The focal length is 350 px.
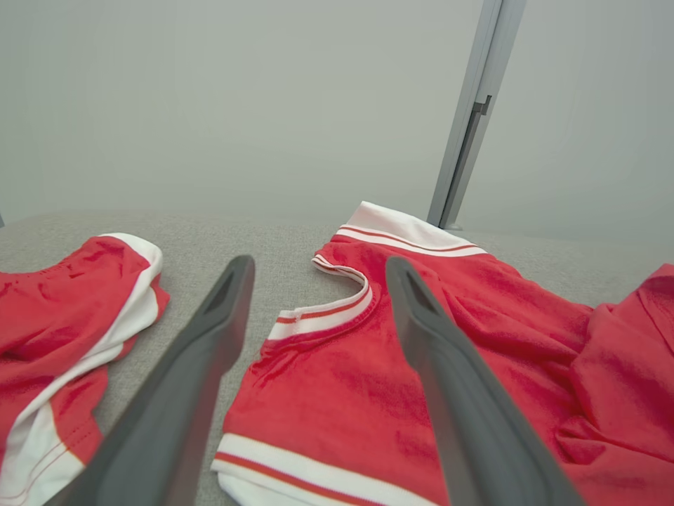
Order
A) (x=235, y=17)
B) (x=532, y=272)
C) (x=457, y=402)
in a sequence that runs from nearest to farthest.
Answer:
(x=457, y=402)
(x=532, y=272)
(x=235, y=17)

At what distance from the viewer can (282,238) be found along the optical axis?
14.37 inches

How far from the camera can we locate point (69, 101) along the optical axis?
591 millimetres

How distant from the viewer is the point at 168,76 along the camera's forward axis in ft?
1.884

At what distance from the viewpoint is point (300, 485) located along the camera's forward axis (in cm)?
16.1

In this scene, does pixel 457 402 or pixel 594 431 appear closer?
pixel 457 402

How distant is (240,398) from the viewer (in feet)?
0.613

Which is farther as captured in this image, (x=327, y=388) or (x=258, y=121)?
(x=258, y=121)

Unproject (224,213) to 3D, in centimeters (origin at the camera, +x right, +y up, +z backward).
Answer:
(-23.4, 8.2, -70.9)

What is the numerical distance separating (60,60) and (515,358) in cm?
79.2

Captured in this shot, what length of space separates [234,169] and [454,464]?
66.9cm

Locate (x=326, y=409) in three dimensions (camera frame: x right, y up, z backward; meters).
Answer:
(-0.005, -0.087, -0.193)

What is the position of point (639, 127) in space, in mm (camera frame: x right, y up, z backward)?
(566, 234, -621)

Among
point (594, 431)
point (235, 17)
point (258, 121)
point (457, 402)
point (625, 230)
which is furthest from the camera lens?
point (625, 230)

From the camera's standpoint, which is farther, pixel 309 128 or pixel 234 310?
pixel 309 128

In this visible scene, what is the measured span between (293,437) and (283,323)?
2.44 inches

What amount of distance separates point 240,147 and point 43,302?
1.601 ft

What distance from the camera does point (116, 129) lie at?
619mm

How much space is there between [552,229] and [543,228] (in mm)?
19

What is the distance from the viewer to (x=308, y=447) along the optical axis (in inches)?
6.82

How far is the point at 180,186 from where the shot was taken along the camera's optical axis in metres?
0.680

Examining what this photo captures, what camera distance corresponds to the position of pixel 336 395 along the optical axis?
202mm

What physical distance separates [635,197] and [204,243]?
2.733 ft
